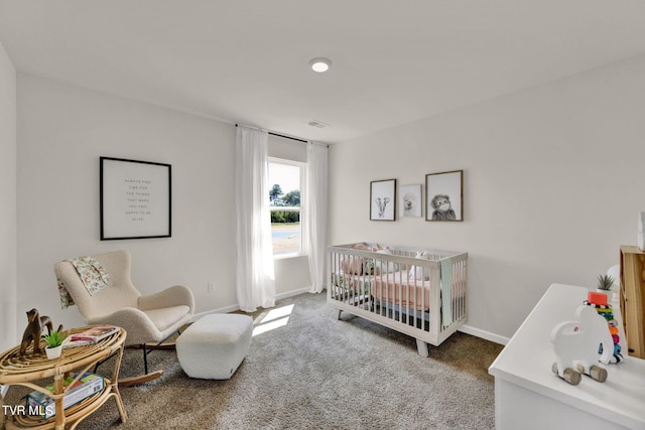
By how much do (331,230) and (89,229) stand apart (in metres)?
2.92

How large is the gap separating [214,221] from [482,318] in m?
3.07

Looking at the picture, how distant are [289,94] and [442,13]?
1.38 metres

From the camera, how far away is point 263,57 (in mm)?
1941

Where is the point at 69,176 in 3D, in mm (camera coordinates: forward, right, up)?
(2371, -2191, 331)

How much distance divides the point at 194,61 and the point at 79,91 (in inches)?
50.3

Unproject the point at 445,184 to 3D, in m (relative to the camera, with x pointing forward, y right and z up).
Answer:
(2.94, 1.32, 0.32)

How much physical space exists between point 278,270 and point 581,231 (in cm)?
326

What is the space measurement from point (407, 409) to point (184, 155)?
308 centimetres

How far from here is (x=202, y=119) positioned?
10.3 feet

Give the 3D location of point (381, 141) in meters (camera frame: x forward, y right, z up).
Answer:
(3.60, 0.77, 0.97)

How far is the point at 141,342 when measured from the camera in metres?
1.94

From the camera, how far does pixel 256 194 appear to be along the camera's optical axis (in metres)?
3.48

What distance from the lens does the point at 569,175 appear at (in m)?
2.21

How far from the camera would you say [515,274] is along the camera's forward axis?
2.50 metres

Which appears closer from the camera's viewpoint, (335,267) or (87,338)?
(87,338)

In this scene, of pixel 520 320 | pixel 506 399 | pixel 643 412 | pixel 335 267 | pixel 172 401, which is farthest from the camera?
pixel 335 267

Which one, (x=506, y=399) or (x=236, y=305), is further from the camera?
(x=236, y=305)

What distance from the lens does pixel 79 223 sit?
95.3 inches

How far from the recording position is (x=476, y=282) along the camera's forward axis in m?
2.75

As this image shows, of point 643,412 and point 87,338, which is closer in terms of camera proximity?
point 643,412

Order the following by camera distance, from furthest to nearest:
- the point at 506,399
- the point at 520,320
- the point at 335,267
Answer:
the point at 335,267 > the point at 520,320 > the point at 506,399

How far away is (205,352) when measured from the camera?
1972 millimetres
